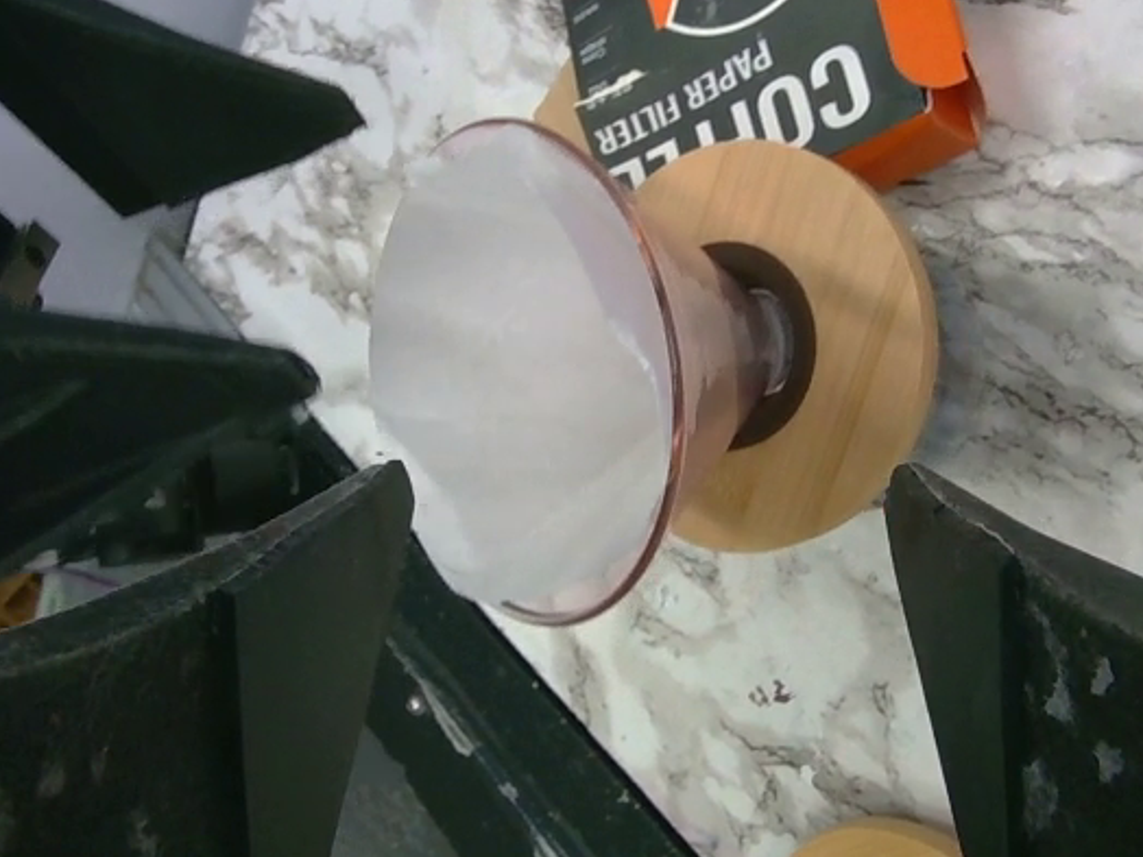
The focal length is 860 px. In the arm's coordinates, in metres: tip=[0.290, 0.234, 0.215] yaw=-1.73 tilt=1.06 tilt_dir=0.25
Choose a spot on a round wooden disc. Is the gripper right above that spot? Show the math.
Round wooden disc: pixel (786, 489)
Spot straight below the gripper: (692, 477)
Offset right in the picture: about -0.024 m (measured in the arm's xy plane; from this camera angle, the point appears right of the landing spot)
Offset up in the picture: about -0.009 m
Picture right, in the arm's axes = (cos(yaw), sin(yaw)) = (cos(-1.73), sin(-1.73)) = (-0.159, -0.987)
Picture up, in the arm's axes = (-sin(yaw), cos(yaw)) = (0.987, -0.159)
Move = offset right * picture right + offset up * picture up = -0.024 * (-0.159, -0.987) + (-0.009) * (0.987, -0.159) = (-0.005, 0.025) m
New position = tip + move = (0.290, 0.234) + (-0.005, 0.025) = (0.285, 0.259) m
Length of the move = sqrt((-0.005)^2 + 0.025^2) = 0.025 m
Lined up (within 0.02 m)? 0.025 >= 0.02, so no
